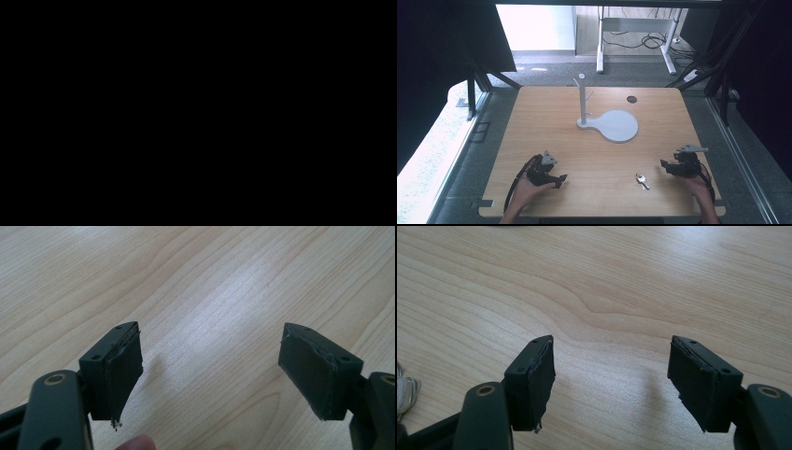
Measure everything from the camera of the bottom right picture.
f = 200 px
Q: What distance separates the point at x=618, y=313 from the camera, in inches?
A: 5.7
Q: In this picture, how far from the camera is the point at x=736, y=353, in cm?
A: 13.0
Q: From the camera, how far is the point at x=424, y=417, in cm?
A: 11.5
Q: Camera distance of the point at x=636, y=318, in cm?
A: 14.1
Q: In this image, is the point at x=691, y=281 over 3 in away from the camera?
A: Yes
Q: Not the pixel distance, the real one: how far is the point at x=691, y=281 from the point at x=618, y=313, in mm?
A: 64
